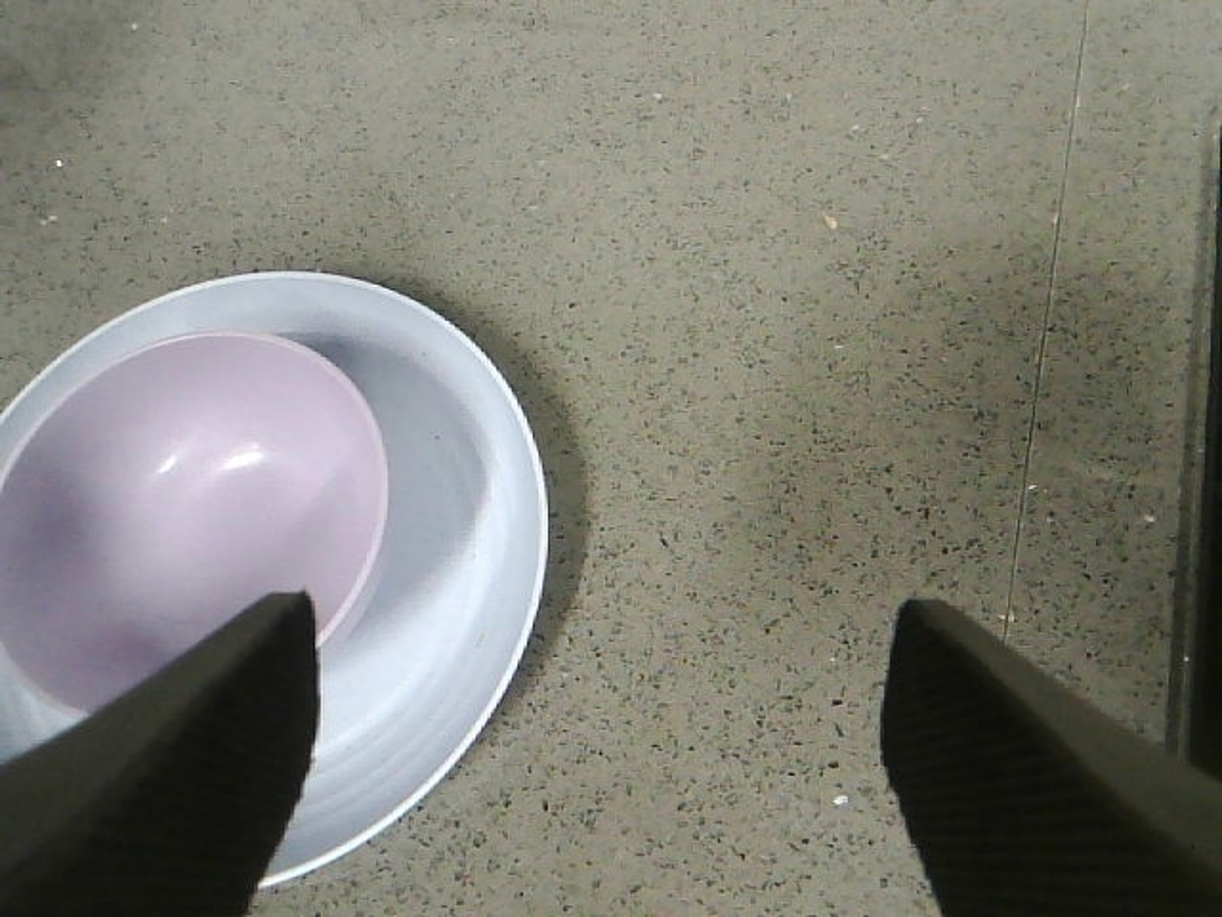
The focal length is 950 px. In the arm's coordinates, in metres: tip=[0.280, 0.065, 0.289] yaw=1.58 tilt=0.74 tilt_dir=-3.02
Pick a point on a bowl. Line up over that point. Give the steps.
Bowl: at (205, 476)
Where the gripper would land: (662, 739)
Error right in the image ≈ -0.173 m
Error up in the image ≈ 0.094 m
Image right, in the arm's axes = (cos(yaw), sin(yaw)) = (cos(1.58), sin(1.58)) = (-0.009, 1.000)
Image up, in the arm's axes = (-sin(yaw), cos(yaw)) = (-1.000, -0.009)
Move = error right * image right + error up * image up = -0.173 * (-0.009, 1.000) + 0.094 * (-1.000, -0.009) = (-0.092, -0.174) m
Goal = tip + move = (0.280, 0.065) + (-0.092, -0.174) = (0.188, -0.109) m
Distance to move = sqrt((-0.092)^2 + (-0.174)^2) = 0.197 m
Lined up before moving (within 0.02 m)? 0.197 >= 0.02, so no
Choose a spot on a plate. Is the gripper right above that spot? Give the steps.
Plate: at (413, 682)
Where the gripper would land: (662, 739)
Error right in the image ≈ -0.085 m
Error up in the image ≈ 0.018 m
Image right, in the arm's axes = (cos(yaw), sin(yaw)) = (cos(1.58), sin(1.58)) = (-0.009, 1.000)
Image up, in the arm's axes = (-sin(yaw), cos(yaw)) = (-1.000, -0.009)
Move = error right * image right + error up * image up = -0.085 * (-0.009, 1.000) + 0.018 * (-1.000, -0.009) = (-0.017, -0.085) m
Goal = tip + move = (0.280, 0.065) + (-0.017, -0.085) = (0.263, -0.020) m
Distance to move = sqrt((-0.017)^2 + (-0.085)^2) = 0.087 m
Lined up (within 0.02 m)? 0.087 >= 0.02, so no
